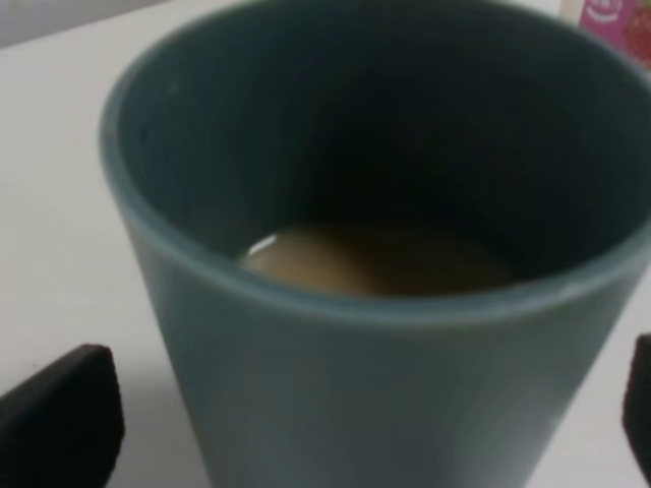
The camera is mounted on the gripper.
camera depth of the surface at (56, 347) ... 20cm
